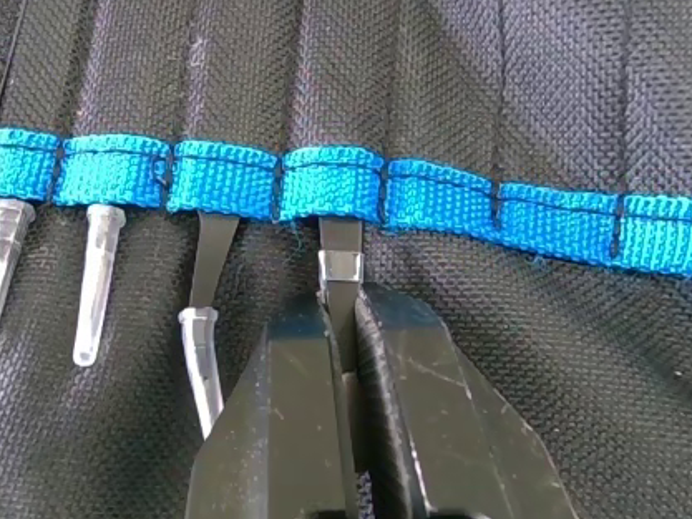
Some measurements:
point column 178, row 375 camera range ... 0.095 metres
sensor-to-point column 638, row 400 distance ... 0.096 metres
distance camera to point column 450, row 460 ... 0.063 metres
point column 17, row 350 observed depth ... 0.091 metres
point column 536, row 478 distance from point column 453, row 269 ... 0.041 metres
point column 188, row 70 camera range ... 0.104 metres
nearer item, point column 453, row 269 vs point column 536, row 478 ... Point column 536, row 478
